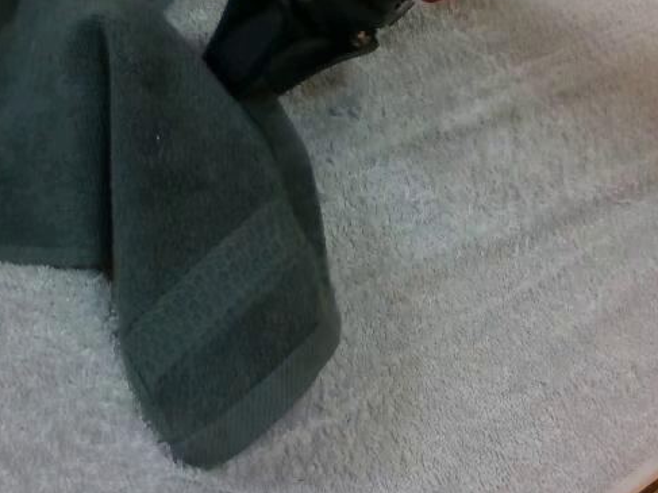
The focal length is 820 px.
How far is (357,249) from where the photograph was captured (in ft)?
1.394

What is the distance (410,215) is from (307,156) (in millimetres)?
69

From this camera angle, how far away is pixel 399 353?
40.6 centimetres

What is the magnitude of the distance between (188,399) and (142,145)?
10.9 centimetres

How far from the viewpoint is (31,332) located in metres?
0.355

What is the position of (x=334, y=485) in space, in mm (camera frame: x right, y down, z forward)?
(2, 107, 366)

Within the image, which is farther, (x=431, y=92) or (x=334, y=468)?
(x=431, y=92)

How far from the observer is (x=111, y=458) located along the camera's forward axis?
1.123 ft

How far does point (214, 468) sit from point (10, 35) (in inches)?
8.72

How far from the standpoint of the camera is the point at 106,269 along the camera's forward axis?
14.81 inches

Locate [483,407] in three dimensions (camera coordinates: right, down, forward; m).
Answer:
(0.076, 0.079, 0.406)

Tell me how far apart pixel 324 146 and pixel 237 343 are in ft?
0.479

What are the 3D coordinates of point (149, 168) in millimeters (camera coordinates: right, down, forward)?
(-76, -33, 349)

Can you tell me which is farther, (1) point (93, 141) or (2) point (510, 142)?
(2) point (510, 142)

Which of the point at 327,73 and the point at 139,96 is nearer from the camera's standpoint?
the point at 139,96

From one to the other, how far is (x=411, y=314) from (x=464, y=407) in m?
0.053

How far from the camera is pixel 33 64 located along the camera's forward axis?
1.225 feet

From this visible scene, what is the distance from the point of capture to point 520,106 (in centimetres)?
50.7

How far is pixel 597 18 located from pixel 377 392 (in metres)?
0.324

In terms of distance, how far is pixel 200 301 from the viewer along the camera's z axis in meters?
0.345

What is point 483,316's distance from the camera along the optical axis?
430 mm
